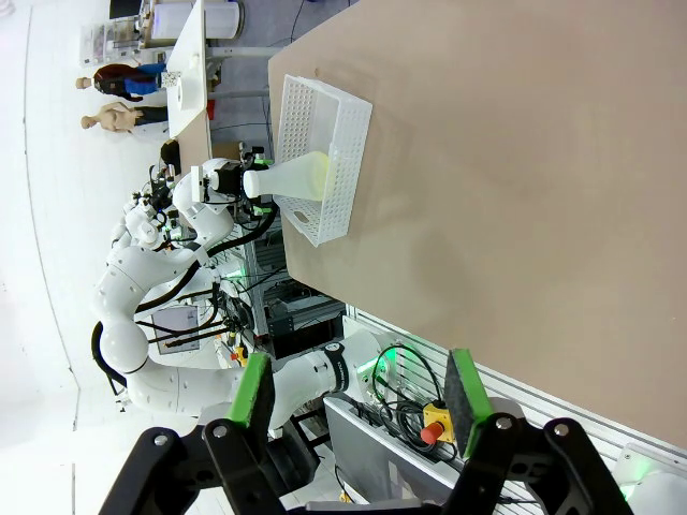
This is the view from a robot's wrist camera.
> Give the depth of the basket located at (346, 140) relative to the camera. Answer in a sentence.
The distance between the lens and the basket located at (346, 140) is 0.65 m.
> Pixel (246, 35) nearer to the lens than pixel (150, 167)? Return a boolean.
True
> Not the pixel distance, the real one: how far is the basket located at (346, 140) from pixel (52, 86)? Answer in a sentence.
The Euclidean distance from the basket located at (346, 140) to pixel (52, 86) measures 4.57 m.
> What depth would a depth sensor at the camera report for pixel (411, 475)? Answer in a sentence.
The estimated depth of pixel (411, 475) from the camera is 0.88 m.
